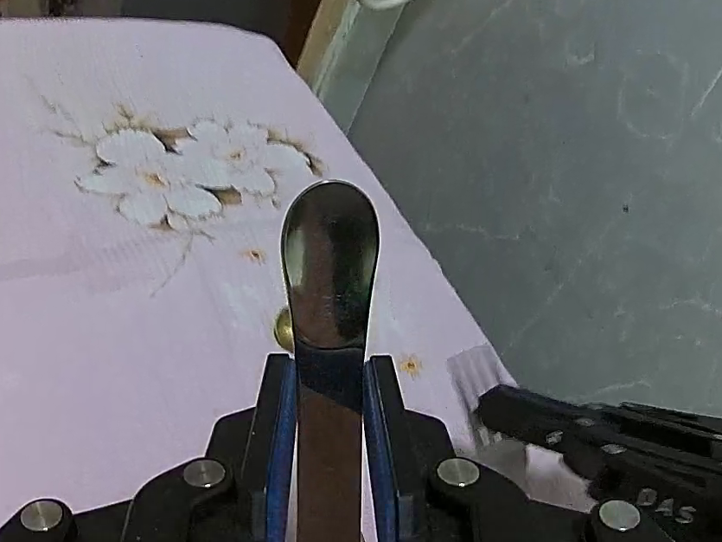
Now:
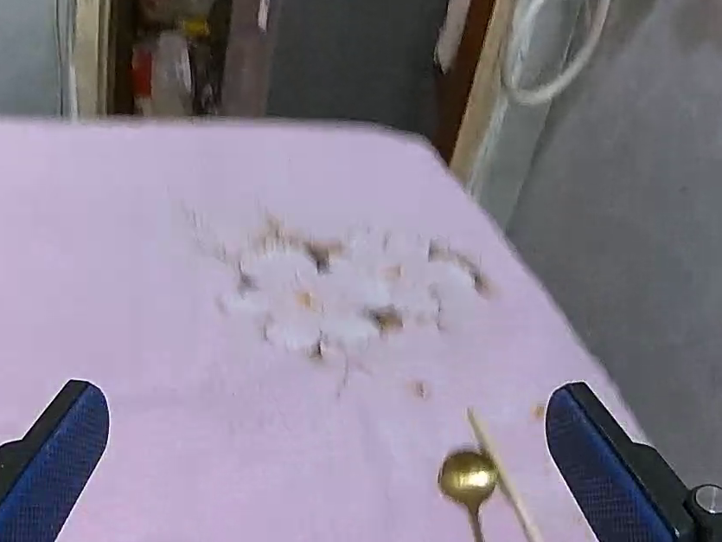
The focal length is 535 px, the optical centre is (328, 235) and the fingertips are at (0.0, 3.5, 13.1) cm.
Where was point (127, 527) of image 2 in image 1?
out of view
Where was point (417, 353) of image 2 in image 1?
[254, 225]
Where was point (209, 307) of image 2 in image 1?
[66, 186]
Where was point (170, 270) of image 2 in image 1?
[32, 155]
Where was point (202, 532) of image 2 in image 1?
[60, 380]
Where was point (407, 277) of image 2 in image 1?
[247, 159]
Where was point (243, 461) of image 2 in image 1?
[96, 317]
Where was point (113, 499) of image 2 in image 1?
out of view
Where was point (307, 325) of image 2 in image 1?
[155, 201]
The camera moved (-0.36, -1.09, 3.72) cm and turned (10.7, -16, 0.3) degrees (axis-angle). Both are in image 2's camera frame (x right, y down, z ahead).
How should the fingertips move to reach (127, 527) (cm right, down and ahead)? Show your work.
In image 1: out of view, so can't triangulate
Depth ≈ 18.2 cm
Right of the camera ≈ -8.1 cm
Down from the camera ≈ 11.8 cm
Offset = (right, down, depth) − fingertips = (-8.1, 11.8, 18.2) − (0.0, 3.5, 13.1) = (-8.1, 8.3, 5.1) cm
Would the fingertips close on that exact spot? no
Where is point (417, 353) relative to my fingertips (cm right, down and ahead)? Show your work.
In image 1: (254, 225)
Lens distortion: too large to triangulate
Depth ≈ 29.8 cm
Right of the camera ≈ 5.1 cm
Down from the camera ≈ 6.8 cm
Offset = (right, down, depth) − fingertips = (5.1, 6.8, 29.8) − (0.0, 3.5, 13.1) = (5.1, 3.3, 16.7) cm
Would the fingertips close on that exact spot? no
